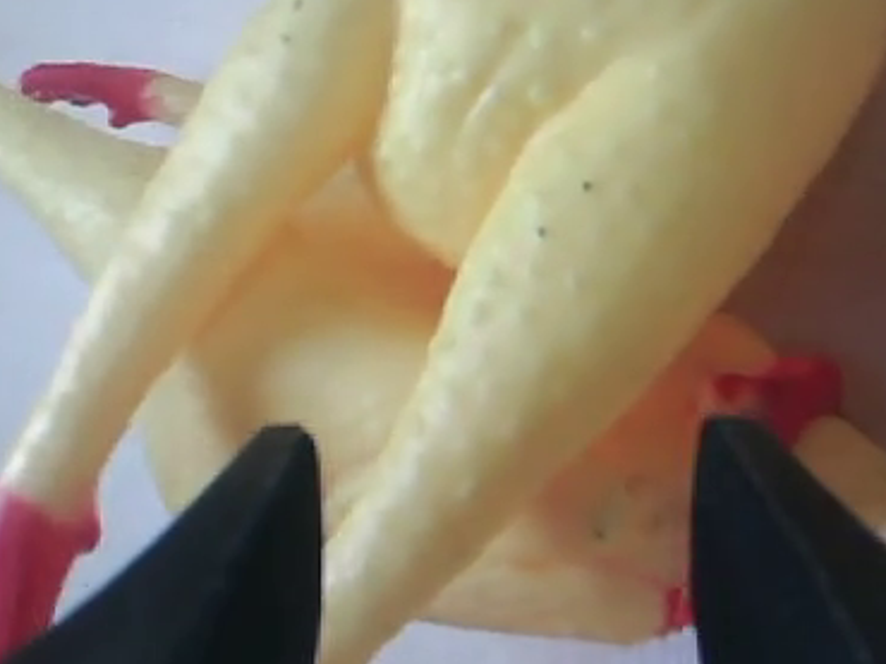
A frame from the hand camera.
> L/R offset to the rubber chicken at 587,37 from the tips in centimetres? Number only. Positive means right.
1.0
> how far do the fingers have to go forward to get to the rubber chicken at 587,37
[centimetres] Number only.
4.8
> For the hand to aim right at the rubber chicken at 587,37, up or down according to its camera?
up
